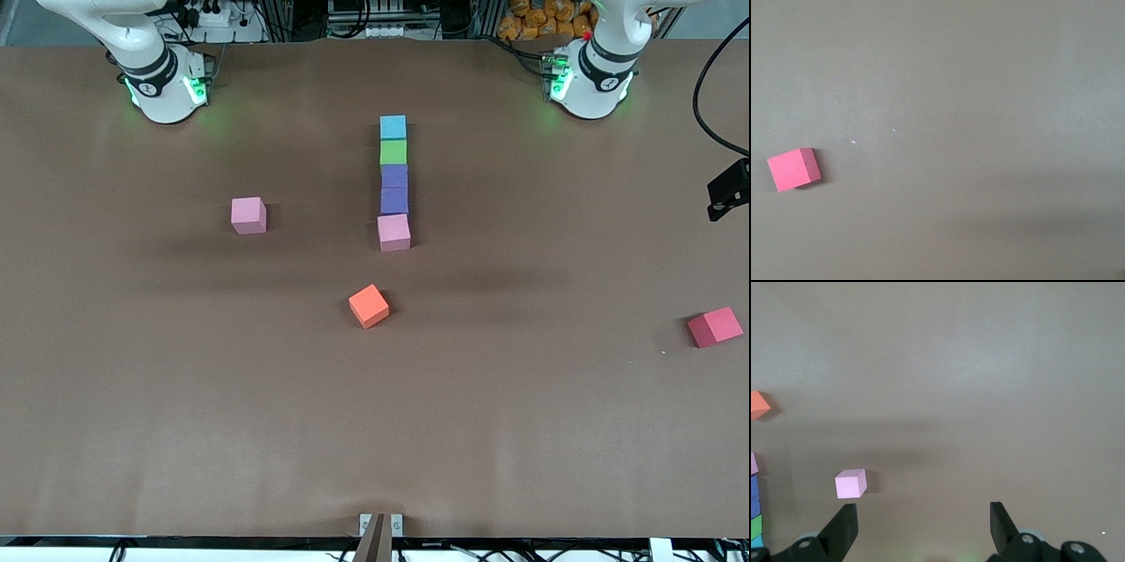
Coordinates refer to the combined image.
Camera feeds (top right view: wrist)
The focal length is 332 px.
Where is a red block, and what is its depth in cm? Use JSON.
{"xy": [794, 167], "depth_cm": 55.7}
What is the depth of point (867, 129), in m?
0.601
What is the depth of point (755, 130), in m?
0.608
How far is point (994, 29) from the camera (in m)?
0.574
